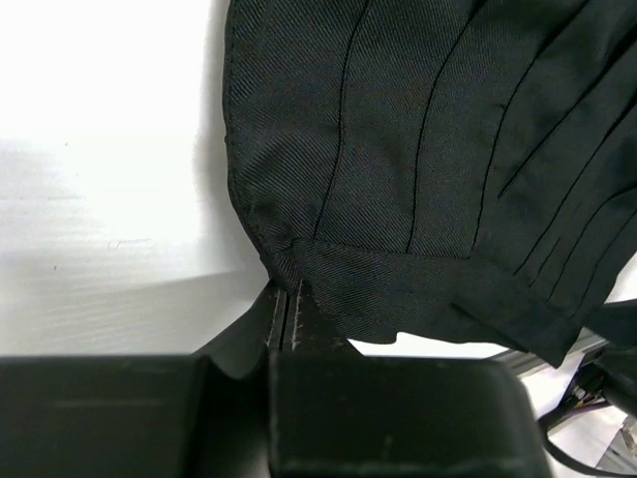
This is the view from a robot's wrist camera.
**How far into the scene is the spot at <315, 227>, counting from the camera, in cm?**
15.4 cm

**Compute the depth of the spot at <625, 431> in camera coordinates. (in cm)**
73.1 cm

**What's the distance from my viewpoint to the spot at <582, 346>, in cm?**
41.1 cm

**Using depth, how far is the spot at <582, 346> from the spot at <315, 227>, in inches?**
15.2 in

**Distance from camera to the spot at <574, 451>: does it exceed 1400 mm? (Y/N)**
N

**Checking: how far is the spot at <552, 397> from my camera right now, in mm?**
441 mm

